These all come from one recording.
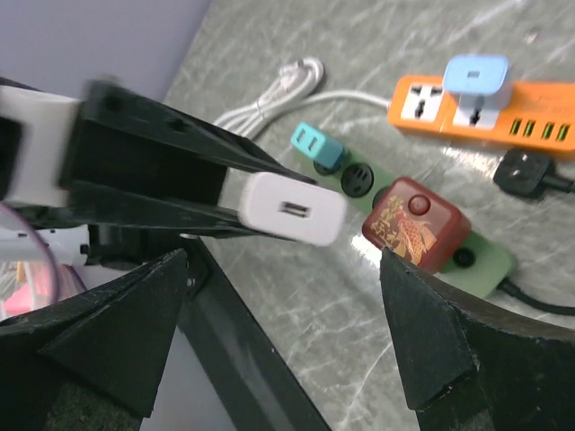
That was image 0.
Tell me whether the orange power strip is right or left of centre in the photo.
Right.

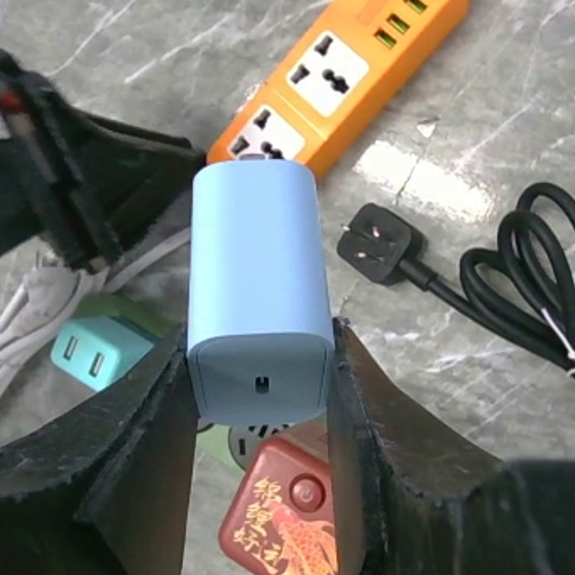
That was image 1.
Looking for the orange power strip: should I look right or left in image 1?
Right.

